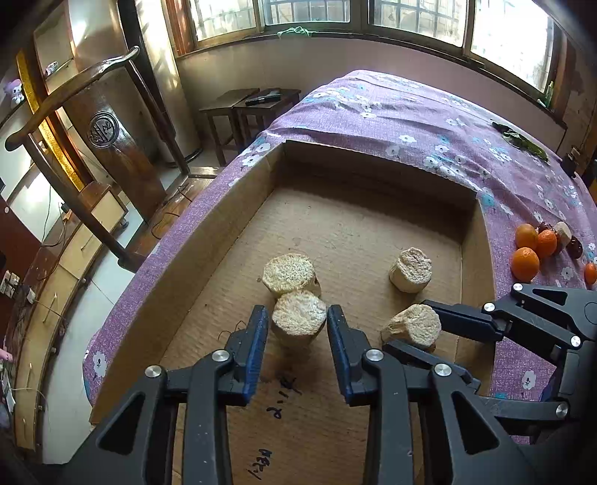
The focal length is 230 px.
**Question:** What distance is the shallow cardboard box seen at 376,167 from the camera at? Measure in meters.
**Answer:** From the lens, the shallow cardboard box seen at 376,167 is about 0.198 m away.

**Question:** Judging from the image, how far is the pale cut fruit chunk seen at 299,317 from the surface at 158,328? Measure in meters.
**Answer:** A string stretched from the pale cut fruit chunk seen at 299,317 to the surface at 158,328 would measure 0.099 m.

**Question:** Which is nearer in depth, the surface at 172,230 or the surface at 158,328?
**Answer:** Of the surface at 172,230 and the surface at 158,328, the one in front from the camera's view is the surface at 158,328.

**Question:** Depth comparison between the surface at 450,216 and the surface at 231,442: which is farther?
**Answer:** Of the surface at 450,216 and the surface at 231,442, the camera is farther from the surface at 450,216.

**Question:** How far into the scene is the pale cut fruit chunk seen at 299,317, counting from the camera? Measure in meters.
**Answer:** The distance between the lens and the pale cut fruit chunk seen at 299,317 is 0.113 m.

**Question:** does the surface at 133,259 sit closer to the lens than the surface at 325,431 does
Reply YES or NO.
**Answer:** NO

